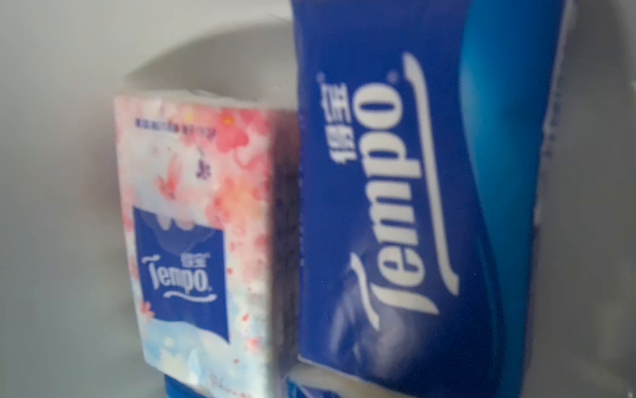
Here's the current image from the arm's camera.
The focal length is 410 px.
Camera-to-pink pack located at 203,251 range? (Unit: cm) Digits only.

10.2

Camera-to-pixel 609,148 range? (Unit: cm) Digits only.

8.0

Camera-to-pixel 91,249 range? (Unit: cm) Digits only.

12.0

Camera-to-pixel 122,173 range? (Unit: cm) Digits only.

11.5

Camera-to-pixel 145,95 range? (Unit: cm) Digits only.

10.8

